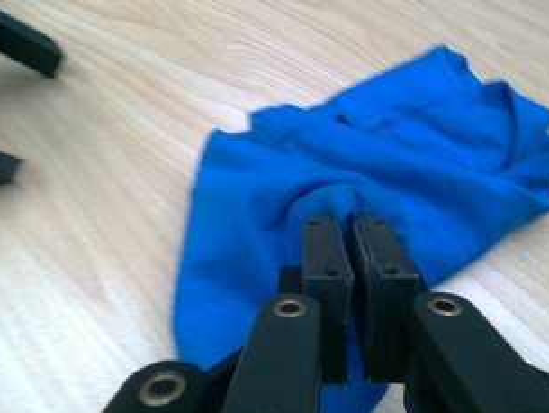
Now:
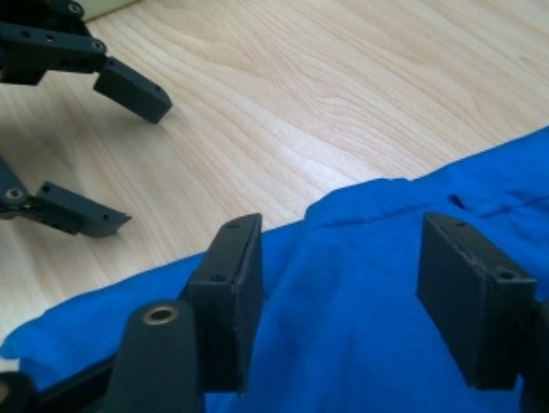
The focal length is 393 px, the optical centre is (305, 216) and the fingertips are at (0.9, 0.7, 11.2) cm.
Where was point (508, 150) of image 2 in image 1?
[393, 73]
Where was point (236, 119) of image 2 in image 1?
[136, 70]
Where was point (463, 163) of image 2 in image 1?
[355, 90]
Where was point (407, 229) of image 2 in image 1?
[300, 149]
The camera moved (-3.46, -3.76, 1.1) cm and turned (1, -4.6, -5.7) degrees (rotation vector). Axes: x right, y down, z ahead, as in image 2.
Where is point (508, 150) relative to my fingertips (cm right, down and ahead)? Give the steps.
Match in image 1: (393, 73)
Lens distortion: small
Without the rotation = (393, 73) rotated by (-1, 4.6, 5.7) degrees = (440, 89)
Disparity in x = 440 - 508 = -68 px
Pixels from centre = 440 - 305 = 135 px
Depth = (focal length · move right - pixels from centre · move ahead) / disparity = (393 · (-3.46) - 135 · 1.1) / (-68) = (-1359.78 - 148.5) / (-68) = -1508.28 / (-68) = 22.2 cm
Right of the camera = (x - centre x) · depth / focal length = (508 - 305) · 22.2 / 393 = 11.5 cm
Down from the camera = (y - centre y) · depth / focal length = (150 - 216) · 22.2 / 393 = -3.7 cm
Offset = (right, down, depth) - fingertips = (11.5, -3.7, 22.2) - (0.9, 0.7, 11.2) = (10.6, -4.4, 11.0) cm
Between the fingers? no
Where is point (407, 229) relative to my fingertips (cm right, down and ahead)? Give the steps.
Match in image 1: (300, 149)
Lens distortion: small
Without the rotation = (300, 149) rotated by (-1, 4.6, 5.7) degrees = (338, 157)
Disparity in y = 157 - 229 = -72 px
Pixels from centre = 157 - 216 = -59 px
Depth = (focal length · move down - pixels from centre · move ahead) / disparity = (393 · (-3.76) - (-59) · 1.1) / (-72) = (-1477.68 - (-64.9)) / (-72) = -1412.78 / (-72) = 19.6 cm
Right of the camera = (x - centre x) · depth / focal length = (407 - 305) · 19.6 / 393 = 5.1 cm
Down from the camera = (y - centre y) · depth / focal length = (229 - 216) · 19.6 / 393 = 0.6 cm
Offset = (right, down, depth) - fingertips = (5.1, 0.6, 19.6) - (0.9, 0.7, 11.2) = (4.2, -0.1, 8.4) cm
Between the fingers? no
